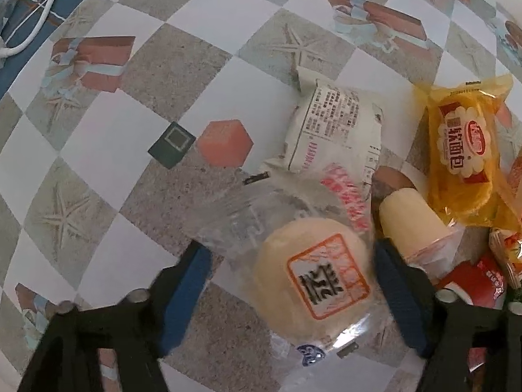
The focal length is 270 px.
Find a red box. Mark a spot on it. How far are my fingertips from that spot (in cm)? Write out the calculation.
Where the fingertips would meet: at (288, 242), depth: about 13.1 cm
Red box: at (225, 143), depth: about 15.1 cm
Ahead = object depth - fingertip depth = 15.1 - 13.1 = 2.0 cm
Right of the fingertips: about -3.6 cm
Down from the fingertips: about -5.0 cm
Straight-line distance = sqrt(ahead^2 + right^2 + down^2) = sqrt(2.0^2 + (-3.6)^2 + (-5.0)^2) = 6.5 cm
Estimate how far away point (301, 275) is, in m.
0.09
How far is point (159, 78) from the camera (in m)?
0.15
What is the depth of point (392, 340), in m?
0.14
